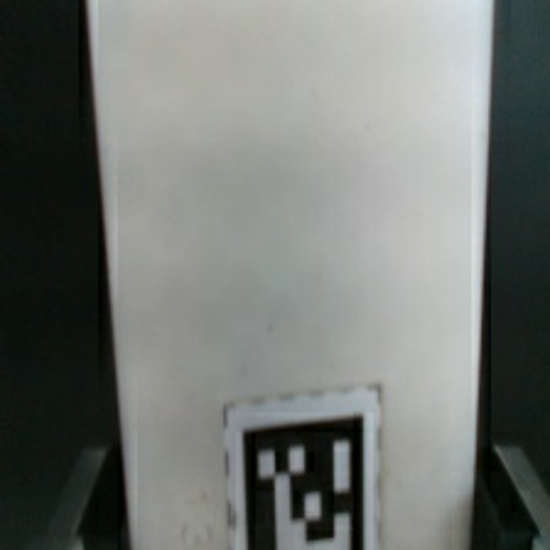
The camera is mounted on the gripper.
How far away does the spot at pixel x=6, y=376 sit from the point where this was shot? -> 212 millimeters
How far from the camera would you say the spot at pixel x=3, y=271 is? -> 206 millimeters
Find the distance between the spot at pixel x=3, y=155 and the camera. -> 199 millimeters
